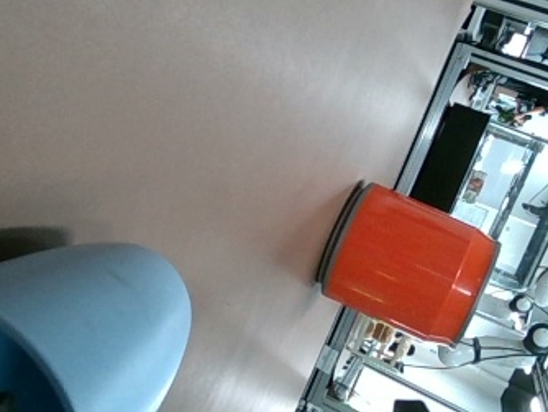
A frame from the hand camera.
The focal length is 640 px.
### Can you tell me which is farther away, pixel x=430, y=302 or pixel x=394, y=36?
Pixel x=430, y=302, I'd say.

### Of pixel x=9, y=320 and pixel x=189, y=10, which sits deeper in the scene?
My answer is pixel x=189, y=10.

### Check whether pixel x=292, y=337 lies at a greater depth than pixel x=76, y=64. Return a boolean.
true

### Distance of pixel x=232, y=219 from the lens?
Estimated at 43.5 centimetres.

